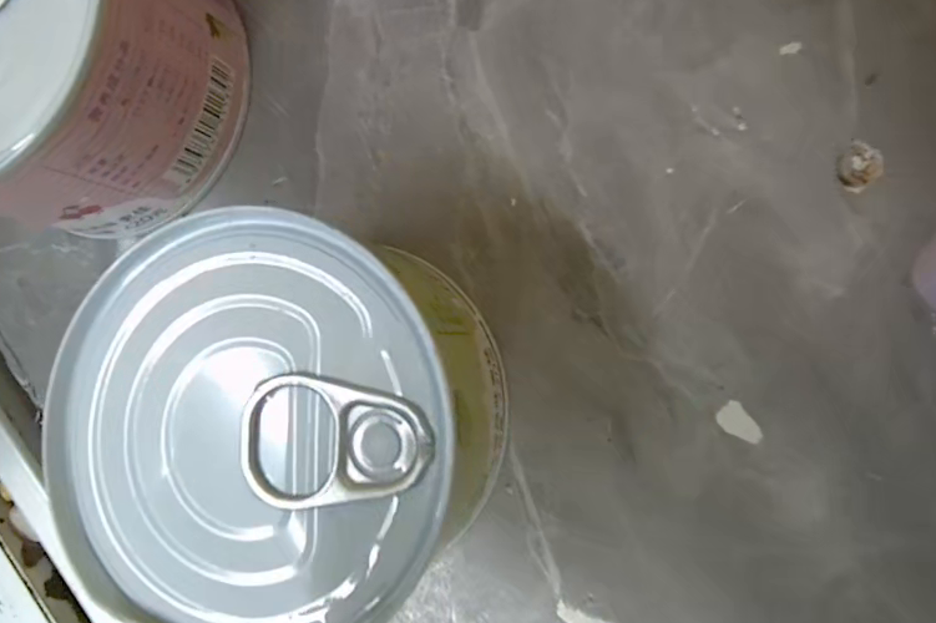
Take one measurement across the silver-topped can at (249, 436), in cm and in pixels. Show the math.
Actual size ~ 7.5 cm
Edge pixels: (65, 338), (441, 540)
Size in the image = sqrt((441 - 65)**2 + (540 - 338)**2) = 427 px
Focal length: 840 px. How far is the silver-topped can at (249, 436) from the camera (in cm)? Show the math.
Depth = focal length * actual size / size in the image = 840 * 7.5 / 427 = 14.8 cm
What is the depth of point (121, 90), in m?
0.16
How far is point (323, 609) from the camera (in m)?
0.14
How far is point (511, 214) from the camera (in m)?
0.20
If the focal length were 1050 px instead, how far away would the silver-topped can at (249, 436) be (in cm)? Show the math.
Depth = focal length * actual size / size in the image = 1050 * 7.5 / 427 = 18.4 cm
